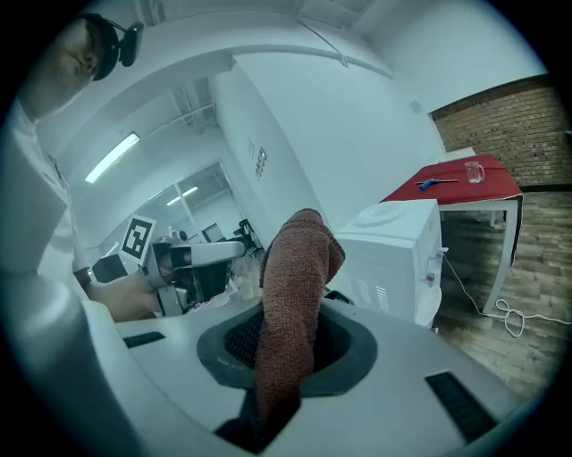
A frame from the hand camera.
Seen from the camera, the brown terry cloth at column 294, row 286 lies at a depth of 7.4 cm.
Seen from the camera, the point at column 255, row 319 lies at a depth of 7.3 cm.
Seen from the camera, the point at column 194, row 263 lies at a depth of 16.0 cm.
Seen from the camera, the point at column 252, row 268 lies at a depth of 318.0 cm.
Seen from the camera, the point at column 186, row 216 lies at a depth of 215.5 cm.
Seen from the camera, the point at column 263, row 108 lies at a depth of 60.6 cm.
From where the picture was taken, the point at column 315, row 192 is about 66.0 cm away.
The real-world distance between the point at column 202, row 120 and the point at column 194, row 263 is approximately 314.2 cm.
